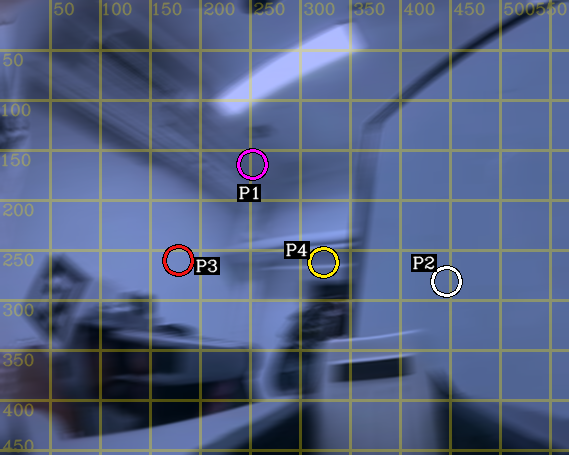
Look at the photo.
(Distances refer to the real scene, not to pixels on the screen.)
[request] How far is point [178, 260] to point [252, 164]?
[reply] 4.8 feet
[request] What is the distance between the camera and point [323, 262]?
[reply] I'd estimate 8.3 feet.
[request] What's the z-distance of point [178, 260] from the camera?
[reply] About 9.2 feet from the camera.
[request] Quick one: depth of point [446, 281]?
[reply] Roughly 0.6 feet.
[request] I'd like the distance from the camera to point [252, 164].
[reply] Around 10.7 feet.
